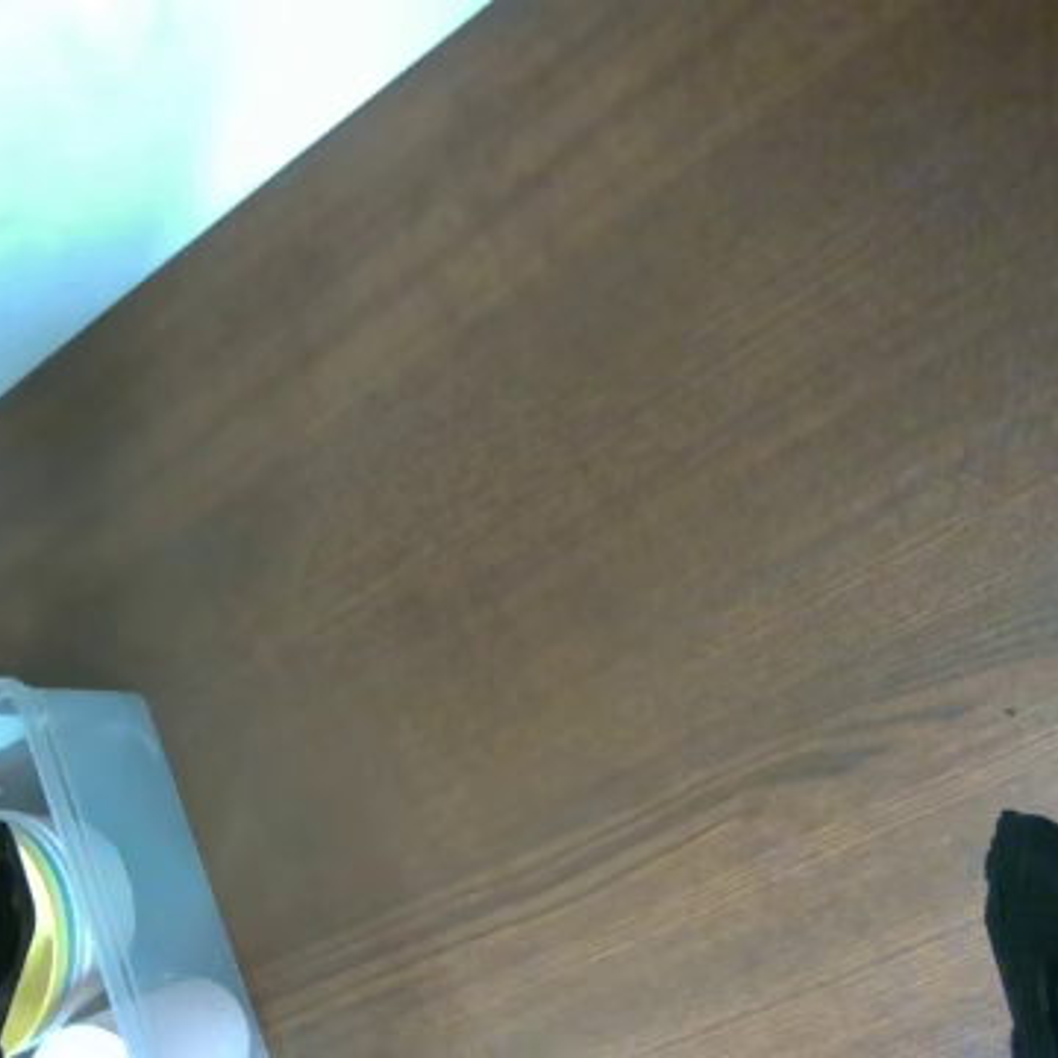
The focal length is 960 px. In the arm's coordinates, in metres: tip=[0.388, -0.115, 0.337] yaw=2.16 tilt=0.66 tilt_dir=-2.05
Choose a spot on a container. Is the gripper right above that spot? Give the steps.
Container: pixel (104, 836)
Going straight down, the gripper lands at: (767, 709)
Offset right in the image ≈ -0.292 m
Offset up in the image ≈ -0.060 m
Image right, in the arm's axes = (cos(yaw), sin(yaw)) = (cos(2.16), sin(2.16)) = (-0.556, 0.831)
Image up, in the arm's axes = (-sin(yaw), cos(yaw)) = (-0.831, -0.556)
Move = offset right × image right + offset up × image up = -0.292 × (-0.556, 0.831) + (-0.060) × (-0.831, -0.556) = (0.212, -0.209) m
New position = tip + move = (0.388, -0.115) + (0.212, -0.209) = (0.600, -0.324) m
Distance to move = √(0.212² + (-0.209)²) = 0.298 m
Lined up (within 0.02 m)? 0.298 ≥ 0.02, so no
